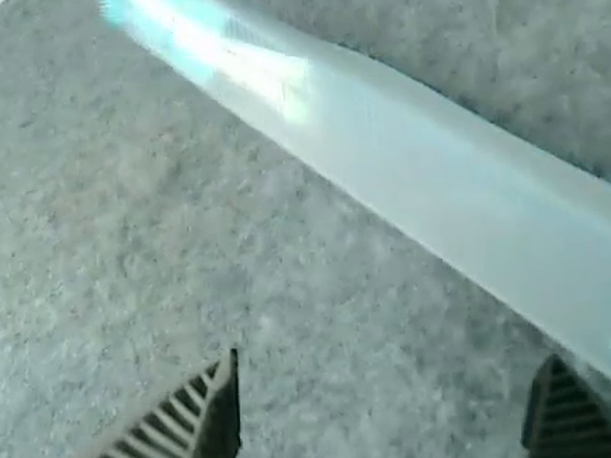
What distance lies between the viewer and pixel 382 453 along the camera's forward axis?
23.1 cm

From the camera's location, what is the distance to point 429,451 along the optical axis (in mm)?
224

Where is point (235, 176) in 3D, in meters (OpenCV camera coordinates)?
(-0.033, -0.024, 0.296)

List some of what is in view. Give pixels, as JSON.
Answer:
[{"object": "pouch", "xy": [448, 203]}]

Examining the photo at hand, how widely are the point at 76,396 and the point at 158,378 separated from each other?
0.046 meters

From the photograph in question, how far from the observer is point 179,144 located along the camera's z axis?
1.037ft

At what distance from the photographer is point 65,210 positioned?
0.334m

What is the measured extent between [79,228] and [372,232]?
0.158 metres

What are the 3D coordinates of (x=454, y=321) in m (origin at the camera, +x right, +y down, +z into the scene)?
(0.055, 0.034, 0.234)

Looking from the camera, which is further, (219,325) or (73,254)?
(73,254)

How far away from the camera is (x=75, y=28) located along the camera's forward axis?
0.378 metres

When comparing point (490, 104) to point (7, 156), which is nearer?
point (490, 104)

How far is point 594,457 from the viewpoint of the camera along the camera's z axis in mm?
92

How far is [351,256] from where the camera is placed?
25.9cm

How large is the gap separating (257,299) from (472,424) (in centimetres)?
10.1

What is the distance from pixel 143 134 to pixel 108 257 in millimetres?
66

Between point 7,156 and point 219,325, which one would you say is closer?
point 219,325

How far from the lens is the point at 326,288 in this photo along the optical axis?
259 mm
